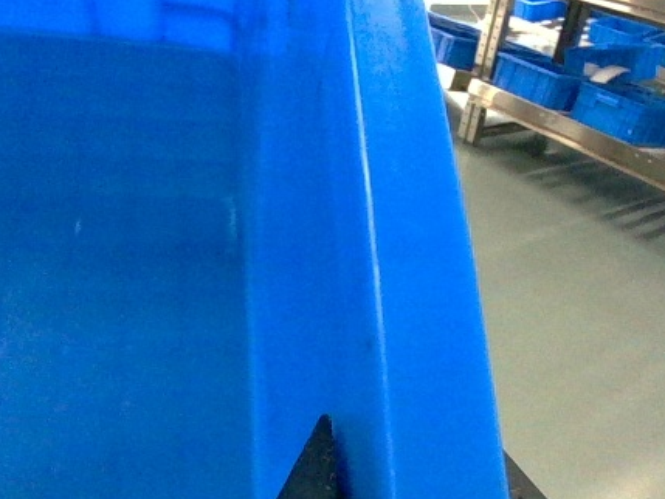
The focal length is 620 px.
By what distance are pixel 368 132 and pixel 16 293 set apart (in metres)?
0.19

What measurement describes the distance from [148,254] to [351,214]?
6.94 inches

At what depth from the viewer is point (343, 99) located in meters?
0.10

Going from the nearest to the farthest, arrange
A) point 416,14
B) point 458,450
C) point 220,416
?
point 458,450 < point 416,14 < point 220,416

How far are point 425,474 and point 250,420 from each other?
15.8 centimetres

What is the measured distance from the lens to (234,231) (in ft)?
0.84

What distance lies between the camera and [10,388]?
21.7cm

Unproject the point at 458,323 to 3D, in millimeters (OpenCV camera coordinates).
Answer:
(16, 10, 79)

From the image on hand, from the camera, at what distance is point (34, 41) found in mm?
280

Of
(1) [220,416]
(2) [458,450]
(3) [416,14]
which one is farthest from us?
(1) [220,416]

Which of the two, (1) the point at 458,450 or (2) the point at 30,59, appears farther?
(2) the point at 30,59

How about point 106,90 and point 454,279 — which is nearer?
point 454,279

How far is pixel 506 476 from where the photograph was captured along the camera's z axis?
0.243 ft

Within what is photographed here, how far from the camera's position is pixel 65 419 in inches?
8.41

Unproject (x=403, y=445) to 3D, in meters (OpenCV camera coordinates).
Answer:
(0.008, 0.023, 0.071)

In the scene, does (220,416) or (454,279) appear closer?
(454,279)

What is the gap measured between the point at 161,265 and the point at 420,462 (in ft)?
0.64

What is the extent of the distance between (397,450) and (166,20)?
0.838 ft

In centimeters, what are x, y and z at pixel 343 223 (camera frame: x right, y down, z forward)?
(0.2, -0.4, 9.4)

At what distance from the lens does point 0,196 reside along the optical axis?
0.832 ft

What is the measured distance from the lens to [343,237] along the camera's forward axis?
93 millimetres

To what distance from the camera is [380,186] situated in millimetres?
87
